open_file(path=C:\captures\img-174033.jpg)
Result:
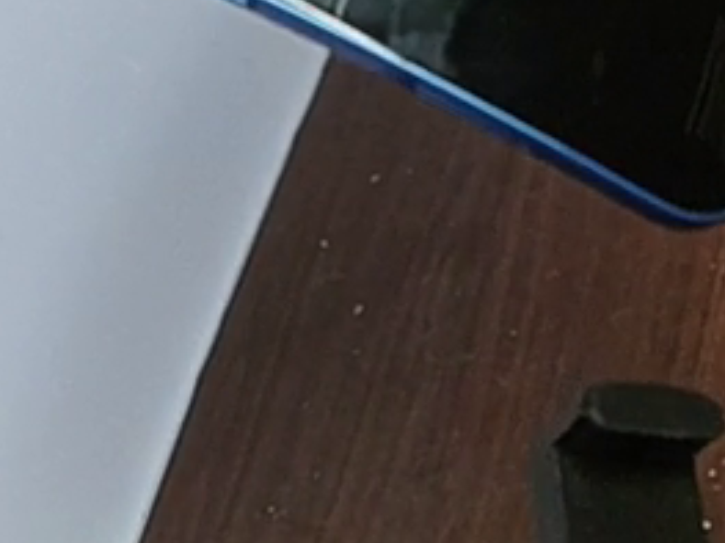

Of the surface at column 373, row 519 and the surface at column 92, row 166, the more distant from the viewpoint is the surface at column 92, row 166.
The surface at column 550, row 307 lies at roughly 47.2 cm from the camera.
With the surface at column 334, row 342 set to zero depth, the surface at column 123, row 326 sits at 9.8 cm.
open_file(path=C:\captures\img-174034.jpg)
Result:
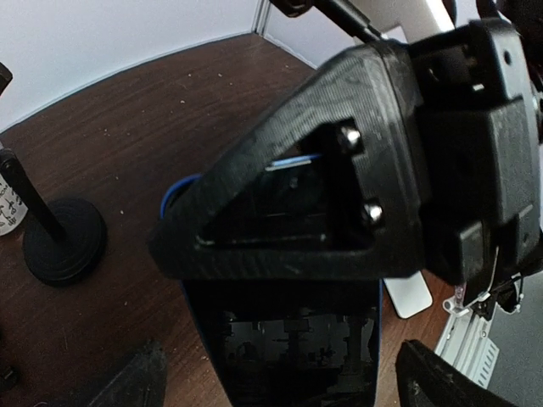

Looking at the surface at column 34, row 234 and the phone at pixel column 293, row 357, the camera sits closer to the phone at pixel column 293, row 357.
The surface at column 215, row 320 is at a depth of 10.1 cm.
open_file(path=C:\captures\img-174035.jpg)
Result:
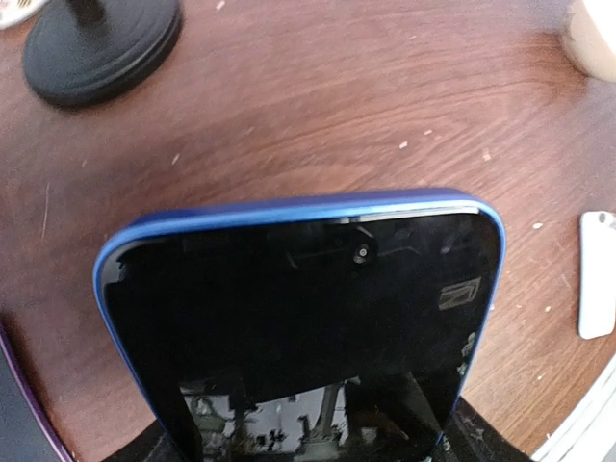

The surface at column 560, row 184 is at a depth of 21.7 cm.
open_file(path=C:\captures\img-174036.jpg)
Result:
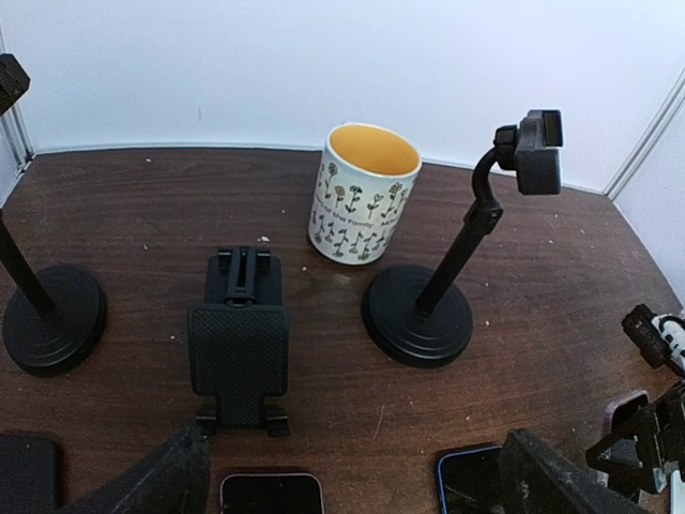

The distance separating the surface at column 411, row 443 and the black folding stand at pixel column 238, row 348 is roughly 15.7 cm.
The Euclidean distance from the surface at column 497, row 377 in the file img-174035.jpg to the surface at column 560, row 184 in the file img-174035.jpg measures 16.6 cm.
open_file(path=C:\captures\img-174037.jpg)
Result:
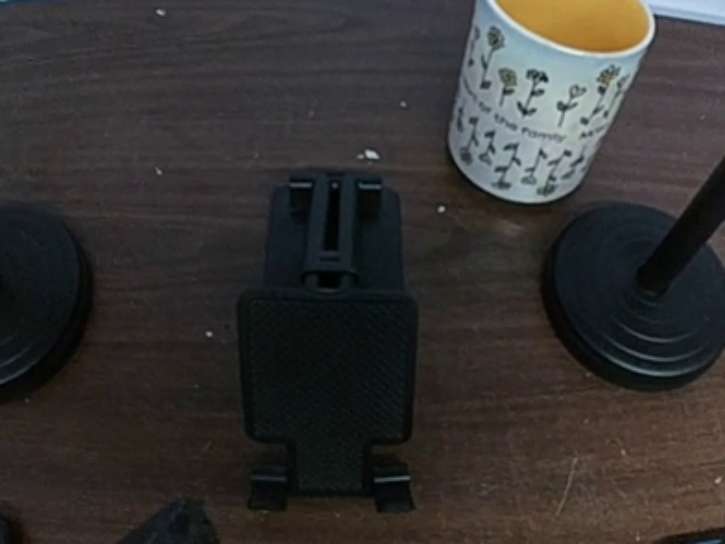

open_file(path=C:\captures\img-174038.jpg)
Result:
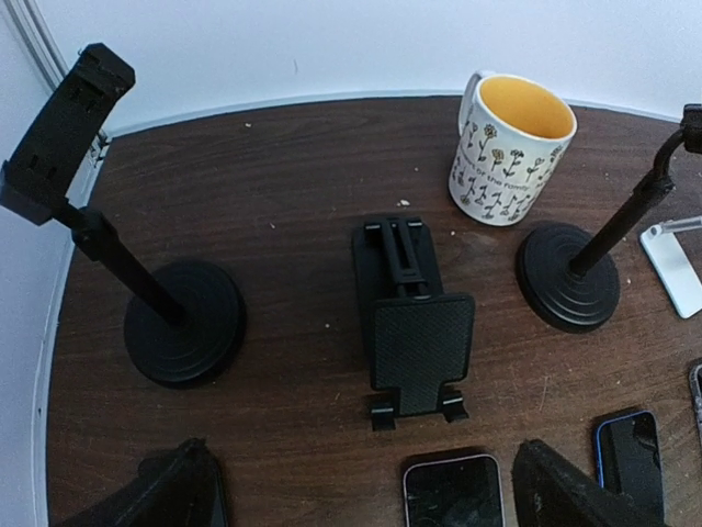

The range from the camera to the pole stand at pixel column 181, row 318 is 27.1 cm.
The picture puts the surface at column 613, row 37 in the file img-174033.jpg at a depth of 13.0 cm.
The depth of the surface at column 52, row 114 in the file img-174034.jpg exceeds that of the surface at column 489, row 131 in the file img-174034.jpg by 31.3 cm.
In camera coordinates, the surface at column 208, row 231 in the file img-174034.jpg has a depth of 8.2 cm.
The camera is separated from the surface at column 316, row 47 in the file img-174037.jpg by 41.1 cm.
